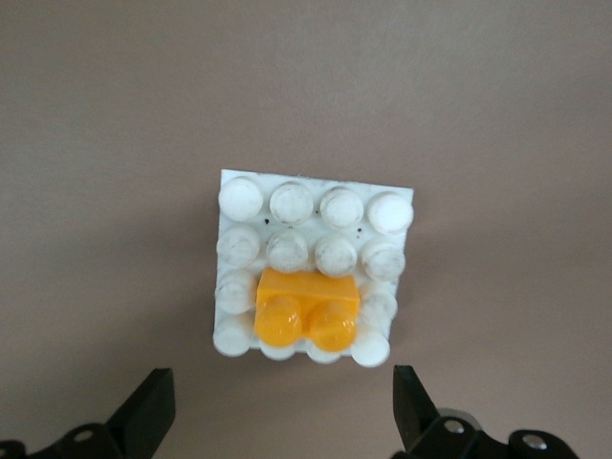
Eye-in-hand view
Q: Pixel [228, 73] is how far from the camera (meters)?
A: Depth: 0.222 meters.
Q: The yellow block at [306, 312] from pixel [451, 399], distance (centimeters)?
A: Close to 15.2 centimeters.
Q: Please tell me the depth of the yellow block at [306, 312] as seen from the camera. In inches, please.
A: Maybe 8.4 inches.
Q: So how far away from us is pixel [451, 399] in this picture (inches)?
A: It's roughly 11.0 inches from the lens.
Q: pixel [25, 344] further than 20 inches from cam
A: nope
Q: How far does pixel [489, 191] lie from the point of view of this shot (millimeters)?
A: Pixel [489, 191] sits about 242 millimeters away.
